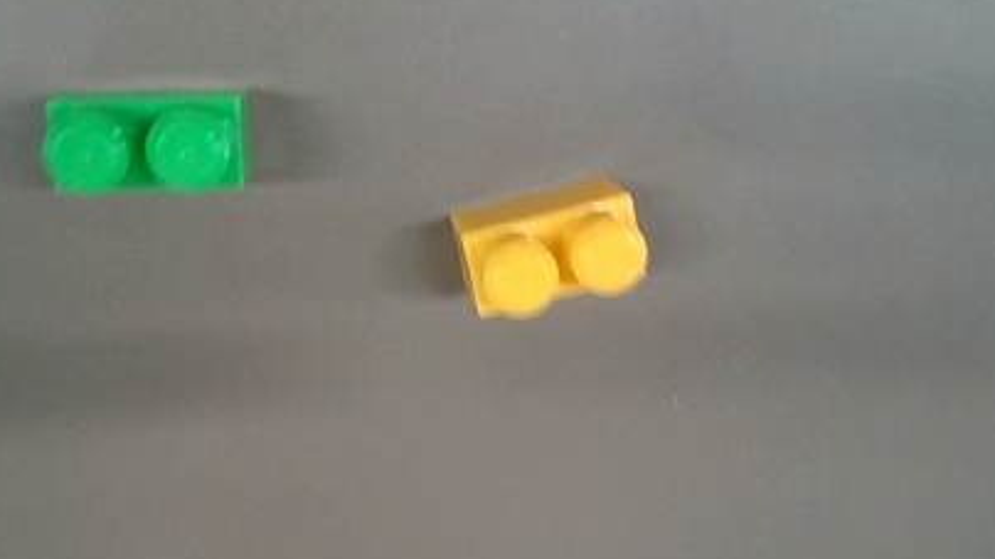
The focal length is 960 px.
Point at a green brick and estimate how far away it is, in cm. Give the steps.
Position in the image: (124, 139)
Edges: (143, 93), (145, 187)
Size in the image = √((145 - 143)² + (187 - 93)²) = 94 px
Physical size ≈ 3.0 cm
Distance from the camera = focal length × physical size / size in the image = 960 × 3.0 / 94 = 30.6 cm
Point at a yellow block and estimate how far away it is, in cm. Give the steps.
Position in the image: (562, 242)
Edges: (463, 272), (640, 228)
Size in the image = √((640 - 463)² + (272 - 228)²) = 182 px
Physical size ≈ 6.4 cm
Distance from the camera = focal length × physical size / size in the image = 960 × 6.4 / 182 = 33.8 cm
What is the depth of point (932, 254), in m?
0.391
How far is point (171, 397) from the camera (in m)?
0.376
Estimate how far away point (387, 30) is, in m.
0.347
